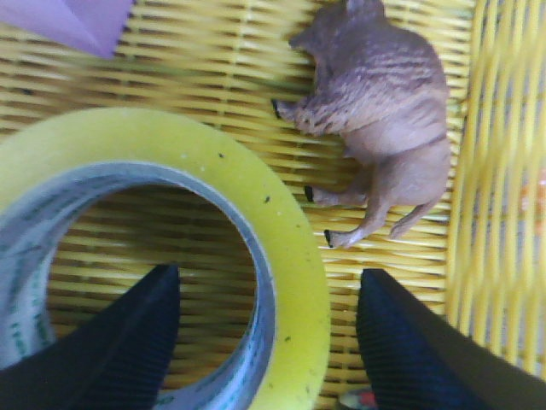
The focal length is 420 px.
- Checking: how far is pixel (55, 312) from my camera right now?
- 15.7 centimetres.
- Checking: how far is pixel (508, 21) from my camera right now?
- 16.7 centimetres.
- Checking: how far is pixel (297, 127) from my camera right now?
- 15.5 centimetres.
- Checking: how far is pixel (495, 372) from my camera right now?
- 6.1 centimetres.
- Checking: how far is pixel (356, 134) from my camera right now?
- 15.2 centimetres.
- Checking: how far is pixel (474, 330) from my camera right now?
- 15.9 centimetres.
